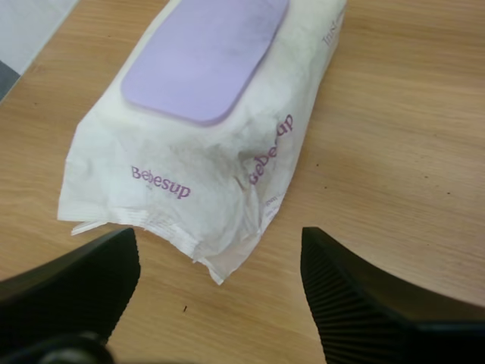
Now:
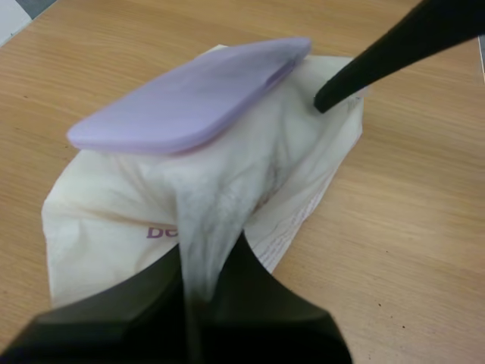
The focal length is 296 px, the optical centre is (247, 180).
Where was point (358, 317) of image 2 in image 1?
[406, 186]
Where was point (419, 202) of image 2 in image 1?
[469, 91]
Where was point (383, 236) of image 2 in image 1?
[431, 123]
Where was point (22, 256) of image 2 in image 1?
hidden
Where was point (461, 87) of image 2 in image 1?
out of view
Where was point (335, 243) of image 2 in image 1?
[384, 130]
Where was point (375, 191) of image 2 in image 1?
[424, 85]
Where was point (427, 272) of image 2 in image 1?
[474, 150]
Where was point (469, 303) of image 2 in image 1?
out of view
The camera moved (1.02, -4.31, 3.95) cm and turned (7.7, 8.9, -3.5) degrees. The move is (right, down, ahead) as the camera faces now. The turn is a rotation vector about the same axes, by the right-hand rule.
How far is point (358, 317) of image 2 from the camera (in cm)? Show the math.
Same point in image 1: (406, 186)
Lens distortion: small
Corrected for the turn = (406, 186) rotated by (-7.7, -8.9, 3.5) degrees = (351, 232)
Shift in y = 232 - 317 = -85 px
Pixels from centre = 232 - 180 = 52 px
Depth = (focal length × move down - pixels from centre × move ahead) / shift = (296 × (-4.31) - 52 × 3.95) / (-85) = (-1275.76 - 205.4) / (-85) = -1481.16 / (-85) = 17.4 cm
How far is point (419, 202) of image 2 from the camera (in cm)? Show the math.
Same point in image 1: (469, 91)
Lens distortion: small
Corrected for the turn = (469, 91) rotated by (-7.7, -8.9, 3.5) degrees = (403, 150)
Shift in y = 150 - 202 = -52 px
Pixels from centre = 150 - 180 = -30 px
Depth = (focal length × move down - pixels from centre × move ahead) / shift = (296 × (-4.31) - (-30) × 3.95) / (-52) = (-1275.76 - (-118.5)) / (-52) = -1157.26 / (-52) = 22.3 cm
